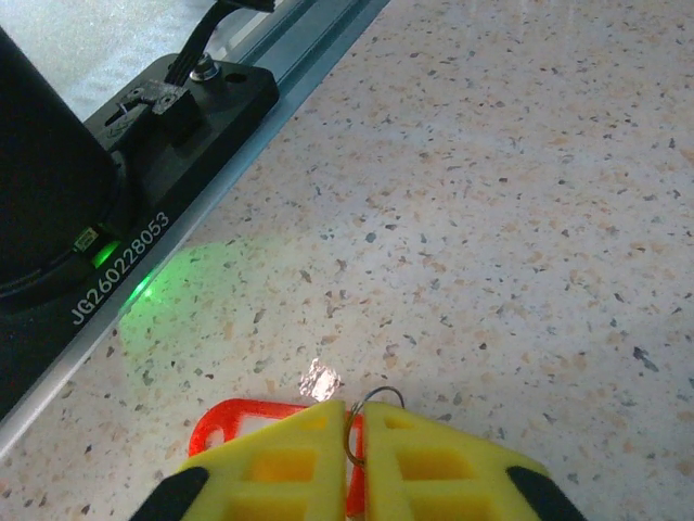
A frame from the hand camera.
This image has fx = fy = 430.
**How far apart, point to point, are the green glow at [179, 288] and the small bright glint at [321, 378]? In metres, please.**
0.057 metres.

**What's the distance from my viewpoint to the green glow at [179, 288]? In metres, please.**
0.135 metres.

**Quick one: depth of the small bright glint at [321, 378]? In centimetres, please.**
11.0 centimetres.

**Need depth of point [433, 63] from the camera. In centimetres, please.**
17.6 centimetres.

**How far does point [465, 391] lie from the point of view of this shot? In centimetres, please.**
10.2 centimetres.

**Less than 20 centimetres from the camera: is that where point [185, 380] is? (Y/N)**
Y.

